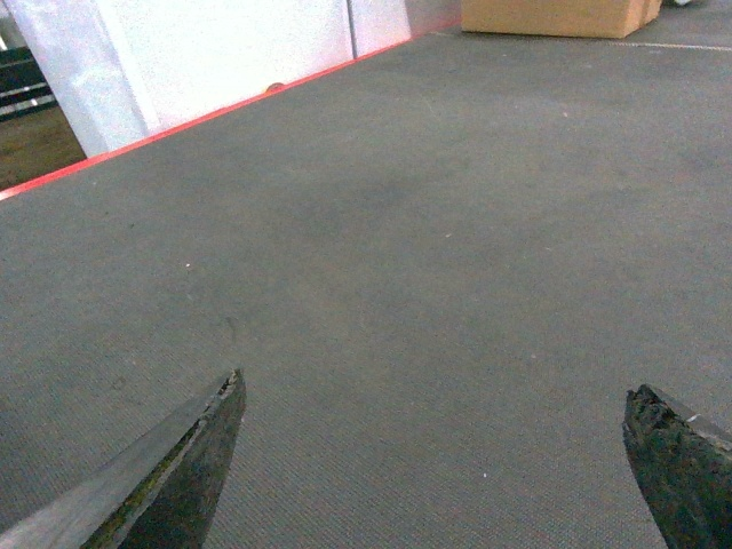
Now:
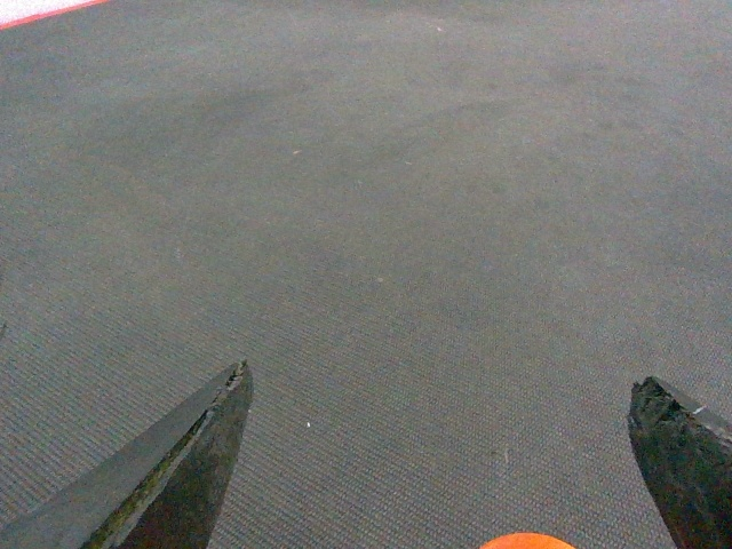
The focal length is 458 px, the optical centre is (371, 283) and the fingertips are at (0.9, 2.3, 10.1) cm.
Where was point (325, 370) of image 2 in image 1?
[494, 431]
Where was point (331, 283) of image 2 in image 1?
[491, 356]
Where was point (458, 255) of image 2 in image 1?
[601, 339]
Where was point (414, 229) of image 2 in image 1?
[560, 312]
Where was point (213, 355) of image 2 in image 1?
[401, 409]
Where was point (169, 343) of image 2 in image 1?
[365, 396]
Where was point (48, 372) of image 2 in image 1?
[279, 410]
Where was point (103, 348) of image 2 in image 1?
[316, 395]
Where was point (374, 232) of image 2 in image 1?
[524, 313]
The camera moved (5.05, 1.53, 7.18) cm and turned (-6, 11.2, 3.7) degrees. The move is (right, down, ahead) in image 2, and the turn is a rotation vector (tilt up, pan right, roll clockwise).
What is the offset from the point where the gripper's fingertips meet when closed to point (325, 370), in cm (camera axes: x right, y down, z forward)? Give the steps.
Match in image 1: (494, 431)
Lens distortion: small
Without the rotation = (494, 431) rotated by (6, -11.2, -3.7) degrees = (407, 371)
Parallax in x = 407 − 325 = 82 px
Pixels from centre = 407 − 371 = 36 px
Depth = (focal length × move right − pixels from centre × move ahead) / parallax = (458 × 5.05 − 36 × 7.18) / 82 = (2312.9 − 258.48) / 82 = 2054.42 / 82 = 25.1 cm
Right of the camera = (x − centre x) × depth / focal length = (325 − 371) × 25.1 / 458 = -2.5 cm
Down from the camera = (y − centre y) × depth / focal length = (370 − 283) × 25.1 / 458 = 4.8 cm
From the fingertips = (right, down, depth) − fingertips = (-2.5, 4.8, 25.1) − (0.9, 2.3, 10.1) = (-3.4, 2.5, 15.0) cm
If I closed now, would that point be between the fingertips? no
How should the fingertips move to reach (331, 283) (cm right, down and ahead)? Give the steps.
Match in image 1: (491, 356)
Lens distortion: small
Without the rotation = (491, 356) rotated by (6, -11.2, -3.7) degrees = (401, 301)
Parallax in x = 401 − 331 = 70 px
Pixels from centre = 401 − 371 = 30 px
Depth = (focal length × move right − pixels from centre × move ahead) / parallax = (458 × 5.05 − 30 × 7.18) / 70 = (2312.9 − 215.4) / 70 = 2097.5 / 70 = 30.0 cm
Right of the camera = (x − centre x) × depth / focal length = (331 − 371) × 30.0 / 458 = -2.6 cm
Down from the camera = (y − centre y) × depth / focal length = (283 − 283) × 30.0 / 458 = 0.0 cm
From the fingertips = (right, down, depth) − fingertips = (-2.6, 0.0, 30.0) − (0.9, 2.3, 10.1) = (-3.5, -2.3, 19.9) cm
If I closed now, would that point be between the fingertips? no
